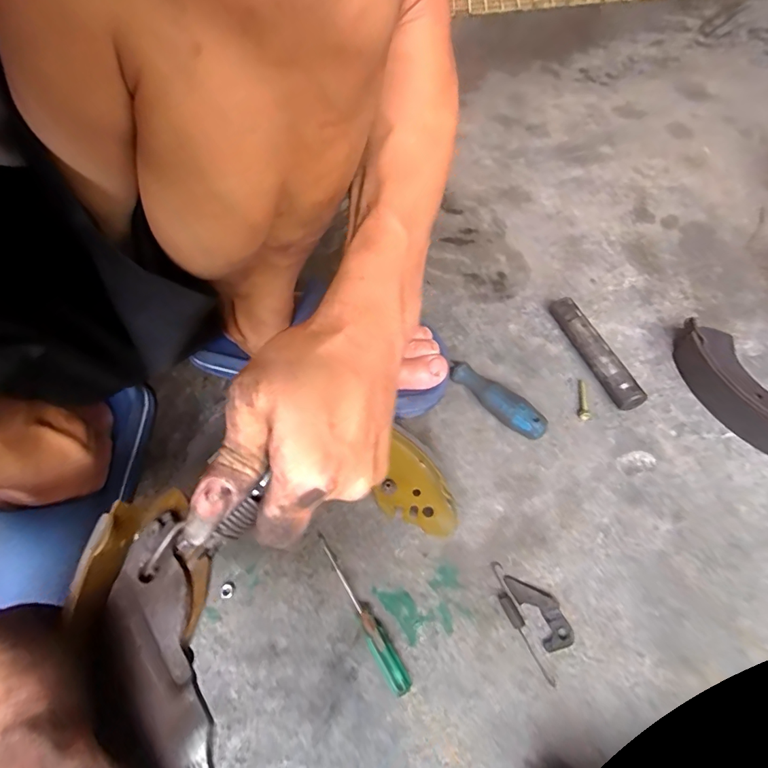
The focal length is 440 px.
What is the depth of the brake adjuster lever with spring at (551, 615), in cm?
31.6
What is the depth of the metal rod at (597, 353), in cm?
43.1
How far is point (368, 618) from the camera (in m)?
0.320
